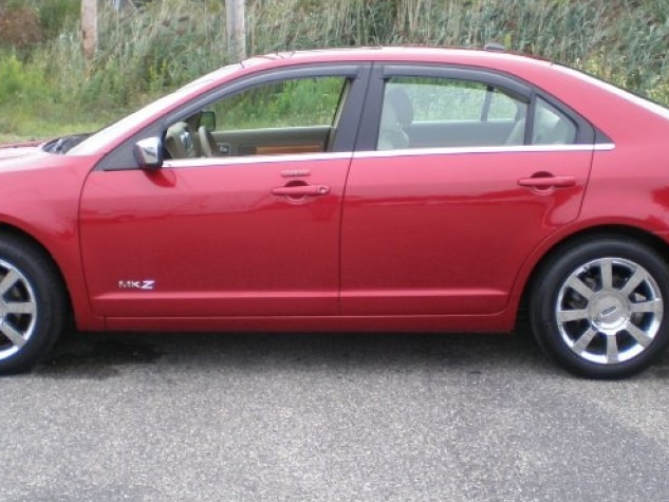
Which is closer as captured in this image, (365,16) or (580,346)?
(580,346)

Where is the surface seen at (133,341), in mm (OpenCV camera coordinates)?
(-1089, 493, 6441)

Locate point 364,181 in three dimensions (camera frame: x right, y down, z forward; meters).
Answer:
(0.14, -0.33, 5.62)

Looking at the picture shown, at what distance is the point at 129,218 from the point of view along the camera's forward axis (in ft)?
18.4

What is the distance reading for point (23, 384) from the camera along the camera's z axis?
565 centimetres

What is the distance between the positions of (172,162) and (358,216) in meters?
0.93

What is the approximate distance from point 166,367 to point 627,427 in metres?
2.27

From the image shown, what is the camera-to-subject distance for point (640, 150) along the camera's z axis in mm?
5663

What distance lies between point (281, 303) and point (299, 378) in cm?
39

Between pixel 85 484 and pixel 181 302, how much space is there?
1.43m

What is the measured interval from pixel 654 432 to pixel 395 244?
145 cm

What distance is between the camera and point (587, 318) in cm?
569

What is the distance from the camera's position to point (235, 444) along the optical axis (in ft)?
16.0

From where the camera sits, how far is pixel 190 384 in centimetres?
567

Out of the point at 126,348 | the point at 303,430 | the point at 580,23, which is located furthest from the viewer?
the point at 580,23

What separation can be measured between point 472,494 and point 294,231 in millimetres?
1744

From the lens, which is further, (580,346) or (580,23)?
(580,23)

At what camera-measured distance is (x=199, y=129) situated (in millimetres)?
6000

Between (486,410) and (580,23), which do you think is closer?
(486,410)

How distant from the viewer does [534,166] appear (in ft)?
18.5

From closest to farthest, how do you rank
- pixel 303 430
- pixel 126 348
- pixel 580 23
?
pixel 303 430 → pixel 126 348 → pixel 580 23

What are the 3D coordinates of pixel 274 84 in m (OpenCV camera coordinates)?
(-0.30, -0.82, 5.89)

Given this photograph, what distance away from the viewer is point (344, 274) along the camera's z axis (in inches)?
223
